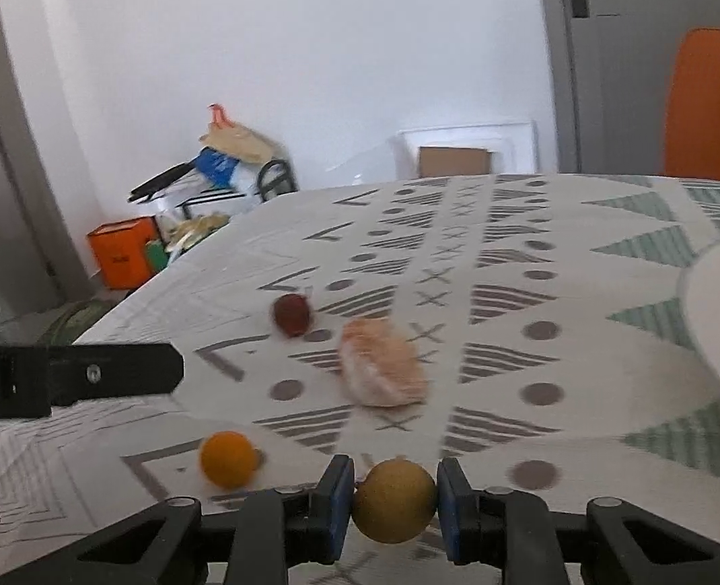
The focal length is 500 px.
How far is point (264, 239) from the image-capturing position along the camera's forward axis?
0.463m

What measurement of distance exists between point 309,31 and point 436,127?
585 millimetres

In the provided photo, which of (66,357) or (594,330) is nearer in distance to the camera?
(66,357)

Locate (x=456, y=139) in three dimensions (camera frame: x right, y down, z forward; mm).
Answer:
(320, -526, 1644)

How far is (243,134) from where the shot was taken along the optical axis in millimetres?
1856

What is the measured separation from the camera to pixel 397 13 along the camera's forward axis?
1.509 metres

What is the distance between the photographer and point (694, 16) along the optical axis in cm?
111.9

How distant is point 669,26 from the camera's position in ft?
3.859

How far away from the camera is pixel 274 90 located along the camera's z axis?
5.941ft

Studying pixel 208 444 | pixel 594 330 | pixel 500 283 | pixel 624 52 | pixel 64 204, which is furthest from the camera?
pixel 64 204

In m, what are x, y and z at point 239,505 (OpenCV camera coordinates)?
(-0.052, 0.088, 0.194)

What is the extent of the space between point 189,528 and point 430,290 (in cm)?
23.5

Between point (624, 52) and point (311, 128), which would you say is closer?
point (624, 52)

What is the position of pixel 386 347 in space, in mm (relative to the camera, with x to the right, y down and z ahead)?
(13, 26, 244)

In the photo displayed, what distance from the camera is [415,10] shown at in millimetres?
1480

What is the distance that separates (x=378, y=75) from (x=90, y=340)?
60.36 inches

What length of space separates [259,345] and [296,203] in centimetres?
27.9

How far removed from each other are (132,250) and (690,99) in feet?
7.719

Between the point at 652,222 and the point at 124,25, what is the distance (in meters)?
2.306

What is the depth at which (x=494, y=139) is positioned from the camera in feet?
5.219

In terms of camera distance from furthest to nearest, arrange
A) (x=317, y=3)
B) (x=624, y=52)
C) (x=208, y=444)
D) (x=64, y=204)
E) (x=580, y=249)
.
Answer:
(x=64, y=204), (x=317, y=3), (x=624, y=52), (x=580, y=249), (x=208, y=444)

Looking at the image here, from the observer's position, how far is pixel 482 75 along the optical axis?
1517 millimetres

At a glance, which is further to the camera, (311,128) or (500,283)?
(311,128)
